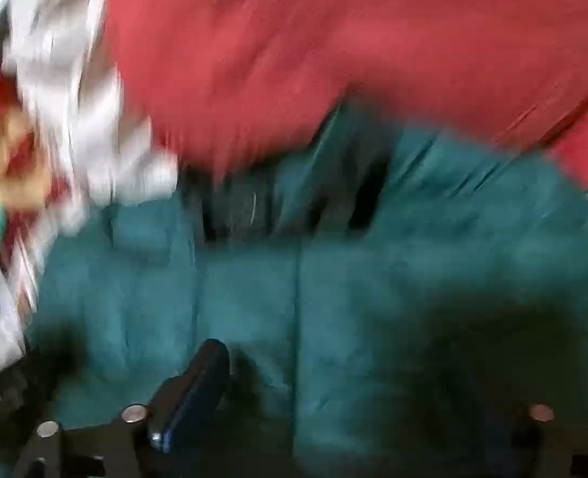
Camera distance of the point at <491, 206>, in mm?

Somewhere near 166 mm.

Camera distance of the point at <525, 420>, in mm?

Somewhere near 56 mm.

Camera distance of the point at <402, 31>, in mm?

Somewhere near 157 mm.

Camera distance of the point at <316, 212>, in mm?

Somewhere near 203 mm.

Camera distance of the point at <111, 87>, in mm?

Somewhere near 326 mm.

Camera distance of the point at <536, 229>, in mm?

Somewhere near 159 mm.

